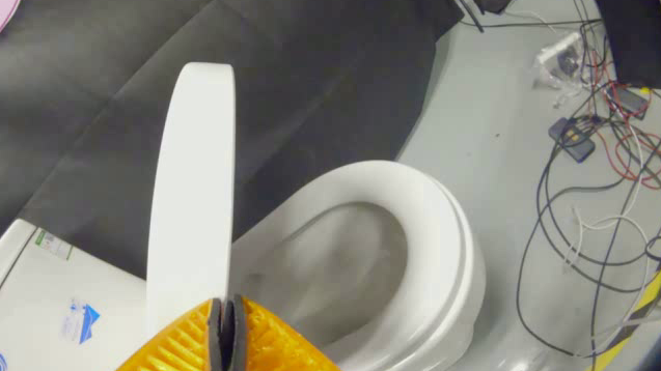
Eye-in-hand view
Prompt: Which one is closer up, the seat seen at 437,252 or the black cloth wall seen at 224,24?
(A) the black cloth wall
(B) the seat
Response: (B)

Prompt: How far from the camera would you say the toilet lid seen at 193,184 is?
(A) 0.140 metres
(B) 0.250 metres
Response: (A)

Prompt: Need depth of the pale glossy floor seen at 494,107 from the camera.
(A) 0.781 metres
(B) 1.286 metres
(C) 2.118 metres
(D) 3.488 metres
Response: (A)

Prompt: Please tell me the depth of the tank seen at 32,314 as seen from the camera.
(A) 0.247 metres
(B) 0.130 metres
Response: (A)

Prompt: Quick sanity check: the spot at 66,101 more than 0.8 metres out from the camera?
(A) No
(B) Yes
Response: (A)

Prompt: Is the spot at 508,54 in front of the spot at 134,80, as seen from the camera?
(A) No
(B) Yes
Response: (A)

Prompt: Relative to the camera, is the spot at 204,341 nearer than the spot at 522,119?
(A) No
(B) Yes
Response: (B)

Prompt: If I'm looking through this camera, how far away is the spot at 403,30?
(A) 0.526 metres
(B) 0.792 metres
(C) 0.349 metres
(D) 1.192 metres
Response: (B)

